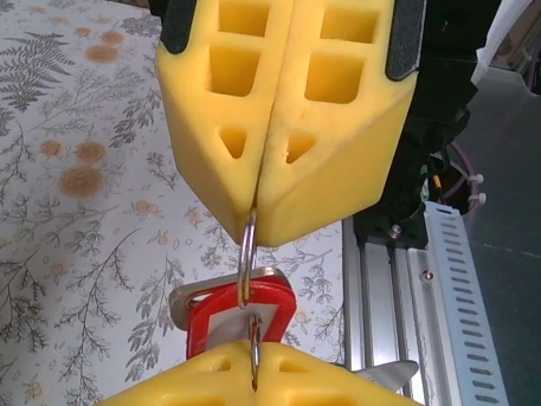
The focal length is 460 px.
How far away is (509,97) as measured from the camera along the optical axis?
2.239 feet

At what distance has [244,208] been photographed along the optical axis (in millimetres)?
80

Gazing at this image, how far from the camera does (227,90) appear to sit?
0.096m

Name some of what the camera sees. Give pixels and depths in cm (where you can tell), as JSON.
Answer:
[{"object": "flowered table", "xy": [4, 173], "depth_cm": 41.6}, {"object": "thin metal keyring", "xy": [250, 264]}, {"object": "red-headed key", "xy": [221, 322]}]

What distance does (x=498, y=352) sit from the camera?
40.1 centimetres

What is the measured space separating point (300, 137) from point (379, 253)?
15.03 inches

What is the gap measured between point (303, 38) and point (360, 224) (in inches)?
14.91

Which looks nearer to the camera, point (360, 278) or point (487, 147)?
point (360, 278)

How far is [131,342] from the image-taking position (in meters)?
0.341

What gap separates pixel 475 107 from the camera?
0.648 metres

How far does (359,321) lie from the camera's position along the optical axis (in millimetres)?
394

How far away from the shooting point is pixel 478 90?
2.230 ft

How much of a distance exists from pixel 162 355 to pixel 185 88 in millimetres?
294

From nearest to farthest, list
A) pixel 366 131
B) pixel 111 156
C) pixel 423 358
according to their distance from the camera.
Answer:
pixel 366 131 → pixel 423 358 → pixel 111 156

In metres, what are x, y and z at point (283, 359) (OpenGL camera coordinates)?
(0.002, -0.028, -0.083)

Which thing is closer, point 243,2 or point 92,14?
point 243,2

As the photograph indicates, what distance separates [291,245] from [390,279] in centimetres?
9.6

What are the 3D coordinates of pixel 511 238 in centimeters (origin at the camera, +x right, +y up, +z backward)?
(25.2, -3.7, -49.4)
